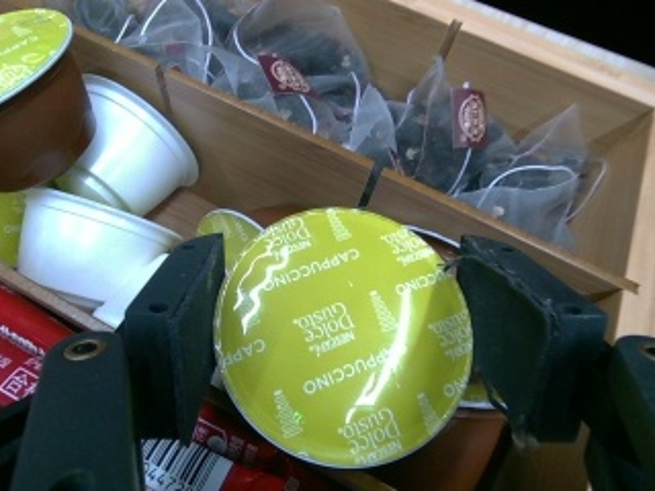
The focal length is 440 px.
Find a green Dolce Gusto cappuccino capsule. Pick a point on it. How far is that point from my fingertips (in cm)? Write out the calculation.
Where the fingertips would meet: at (343, 271), depth ≈ 11.2 cm
Green Dolce Gusto cappuccino capsule: at (342, 338), depth ≈ 7.7 cm
Forward = object depth − fingertip depth = 7.7 − 11.2 = -3.5 cm
Right of the fingertips ≈ -0.3 cm
Down from the fingertips ≈ 1.0 cm
Total distance = √(forward² + right² + down²) = √((-3.5)² + (-0.3)² + 1.0²) = 3.7 cm
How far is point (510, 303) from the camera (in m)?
0.076
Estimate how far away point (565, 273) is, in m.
0.115
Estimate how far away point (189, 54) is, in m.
0.146
